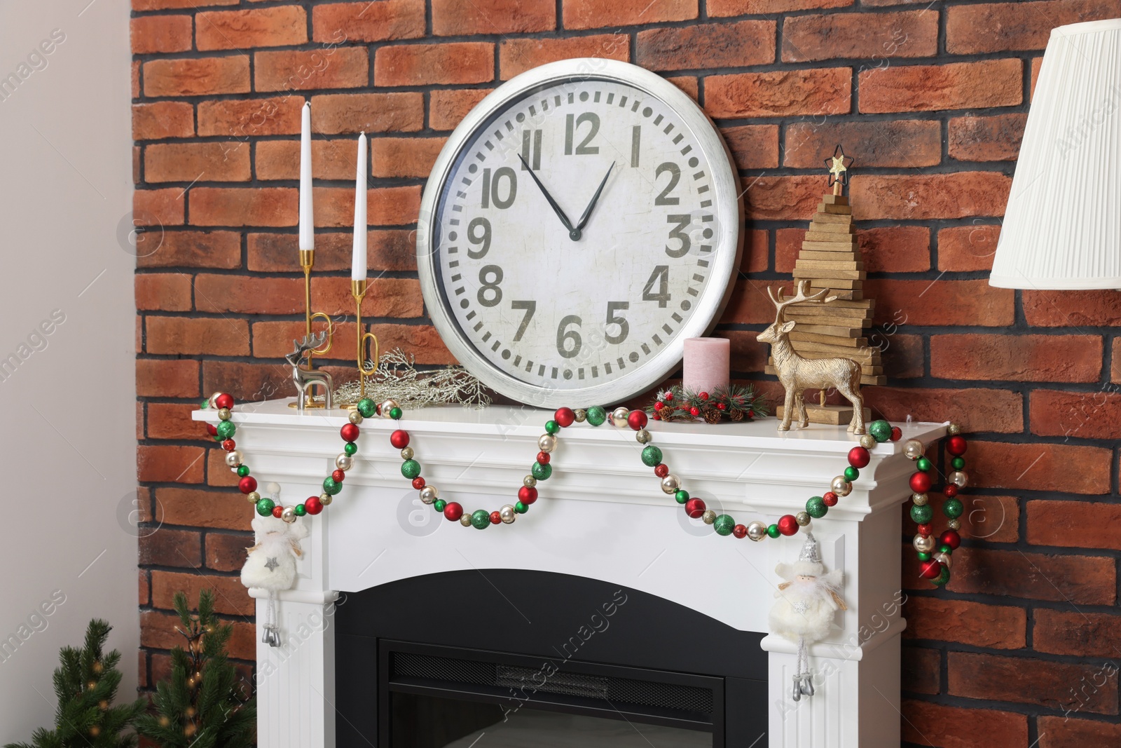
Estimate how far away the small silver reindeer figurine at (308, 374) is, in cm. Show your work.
Opposite edges: (321, 330), (328, 408)
Physical size ≈ 13.1 cm
Size in the image = sqrt((328 - 321)^2 + (408 - 330)^2) = 78 px
Focal length ≈ 1090 px
Distance = focal length * physical size / size in the image = 1090 * 13.1 / 78 = 183.1 cm
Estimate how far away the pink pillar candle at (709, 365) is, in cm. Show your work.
Opposite edges: (707, 337), (707, 392)
Physical size ≈ 8.5 cm
Size in the image = 392 - 337 = 55 px
Distance = focal length * physical size / size in the image = 1090 * 8.5 / 55 = 168.5 cm
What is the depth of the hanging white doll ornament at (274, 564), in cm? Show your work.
Opposite edges: (271, 483), (277, 647)
Physical size ≈ 27.9 cm
Size in the image = sqrt((277 - 271)^2 + (647 - 483)^2) = 164 px
Distance = focal length * physical size / size in the image = 1090 * 27.9 / 164 = 185.4 cm
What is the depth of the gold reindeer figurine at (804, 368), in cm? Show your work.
Opposite edges: (821, 290), (855, 434)
Physical size ≈ 20.9 cm
Size in the image = sqrt((855 - 821)^2 + (434 - 290)^2) = 148 px
Distance = focal length * physical size / size in the image = 1090 * 20.9 / 148 = 153.9 cm
